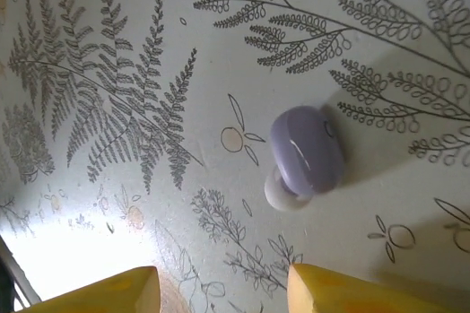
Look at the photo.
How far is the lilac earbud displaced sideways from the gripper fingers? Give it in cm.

2.0 centimeters right

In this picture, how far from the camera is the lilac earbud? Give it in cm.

8.1 centimeters

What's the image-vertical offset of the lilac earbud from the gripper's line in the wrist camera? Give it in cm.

3.3 centimeters up

